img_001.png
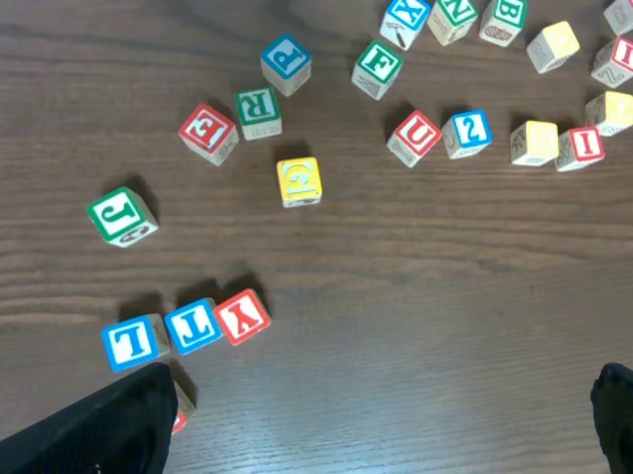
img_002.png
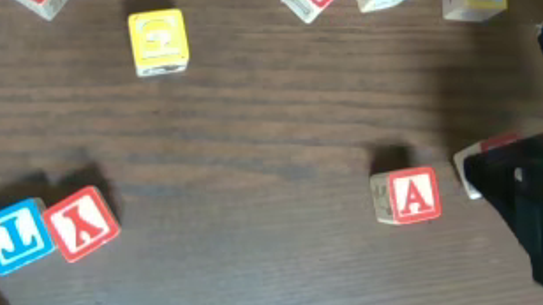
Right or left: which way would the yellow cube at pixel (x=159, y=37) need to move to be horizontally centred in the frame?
Right
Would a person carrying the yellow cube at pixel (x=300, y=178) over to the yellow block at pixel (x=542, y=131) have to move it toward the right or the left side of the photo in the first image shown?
Right
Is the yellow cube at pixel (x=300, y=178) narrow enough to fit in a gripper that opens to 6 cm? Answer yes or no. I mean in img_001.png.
Yes
